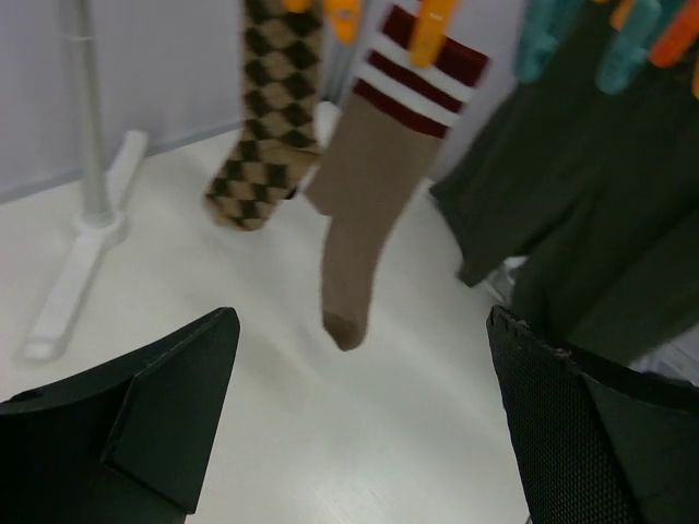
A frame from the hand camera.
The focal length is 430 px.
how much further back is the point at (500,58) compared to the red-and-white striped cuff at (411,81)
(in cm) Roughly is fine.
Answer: 44cm
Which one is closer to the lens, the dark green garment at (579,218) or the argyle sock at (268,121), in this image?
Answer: The argyle sock
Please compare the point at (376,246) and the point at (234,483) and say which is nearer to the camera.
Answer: The point at (376,246)
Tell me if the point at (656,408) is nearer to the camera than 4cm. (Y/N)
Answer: N
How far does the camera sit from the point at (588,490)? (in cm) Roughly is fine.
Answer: 8cm
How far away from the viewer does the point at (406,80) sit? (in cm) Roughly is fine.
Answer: 26cm
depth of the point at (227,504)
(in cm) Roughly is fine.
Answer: 40cm
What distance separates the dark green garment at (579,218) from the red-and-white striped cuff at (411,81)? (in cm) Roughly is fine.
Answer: 37cm
